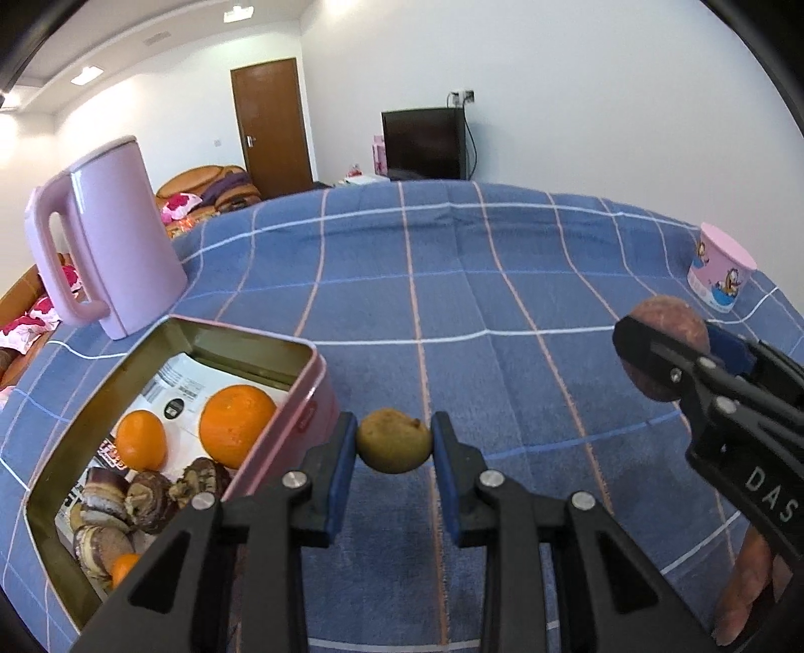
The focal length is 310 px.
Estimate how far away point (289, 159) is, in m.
3.40
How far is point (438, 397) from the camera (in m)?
0.17
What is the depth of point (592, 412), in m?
0.15
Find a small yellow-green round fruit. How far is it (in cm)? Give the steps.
Position in the image: (395, 443)
Edge pixels: (358, 428), (427, 458)
Span in the image = sqrt((427 - 358)**2 + (458 - 428)**2) = 75 px
True span ~ 2.7 cm
Depth = focal length * true span / span in the image = 310 * 2.7 / 75 = 11.2 cm
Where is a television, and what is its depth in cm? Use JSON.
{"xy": [425, 141], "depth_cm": 143.0}
